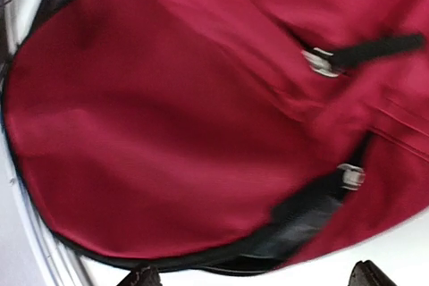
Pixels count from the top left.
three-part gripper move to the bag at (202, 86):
left by 0.037 m, up by 0.023 m and forward by 0.120 m
